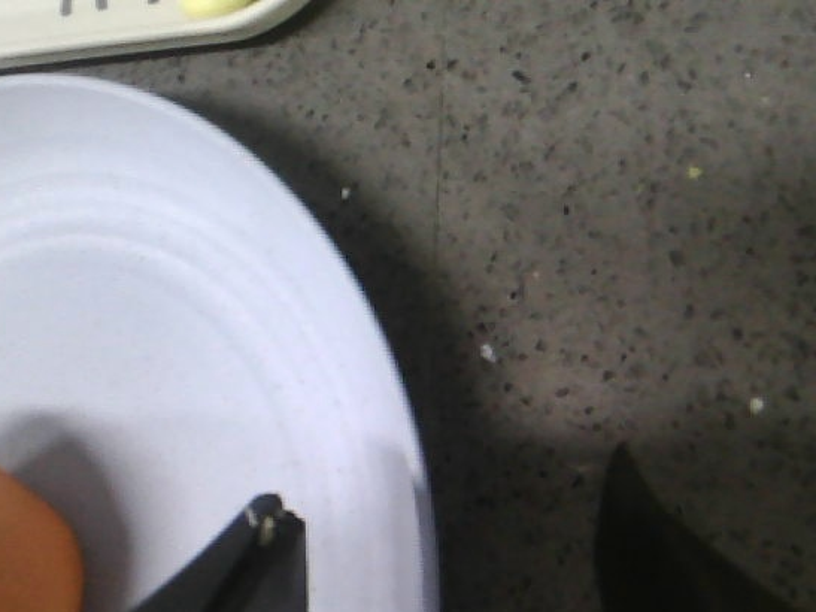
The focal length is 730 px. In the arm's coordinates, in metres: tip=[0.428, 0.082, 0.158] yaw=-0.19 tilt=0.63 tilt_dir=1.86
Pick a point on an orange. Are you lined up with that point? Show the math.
Orange: pixel (20, 556)
Spot straight below the gripper: (510, 528)
Error right in the picture: about -0.094 m
Error up in the picture: about -0.003 m
Picture right, in the arm's axes = (cos(yaw), sin(yaw)) = (cos(-0.19), sin(-0.19)) = (0.982, -0.189)
Picture up, in the arm's axes = (-sin(yaw), cos(yaw)) = (0.189, 0.982)
Move = error right * picture right + error up * picture up = -0.094 * (0.982, -0.189) + (-0.003) * (0.189, 0.982) = (-0.093, 0.015) m
Goal = tip + move = (0.428, 0.082) + (-0.093, 0.015) = (0.335, 0.097) m
Length of the move = sqrt((-0.093)^2 + 0.015^2) = 0.094 m
Lined up (within 0.02 m)? 0.094 >= 0.02, so no
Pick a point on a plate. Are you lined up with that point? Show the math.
Plate: pixel (175, 357)
Spot straight below the gripper: (510, 528)
Error right in the picture: about -0.079 m
Error up in the picture: about 0.041 m
Picture right, in the arm's axes = (cos(yaw), sin(yaw)) = (cos(-0.19), sin(-0.19)) = (0.982, -0.189)
Picture up, in the arm's axes = (-sin(yaw), cos(yaw)) = (0.189, 0.982)
Move = error right * picture right + error up * picture up = -0.079 * (0.982, -0.189) + 0.041 * (0.189, 0.982) = (-0.070, 0.055) m
Goal = tip + move = (0.428, 0.082) + (-0.070, 0.055) = (0.358, 0.137) m
Length of the move = sqrt((-0.070)^2 + 0.055^2) = 0.089 m
Lined up (within 0.02 m)? 0.089 >= 0.02, so no
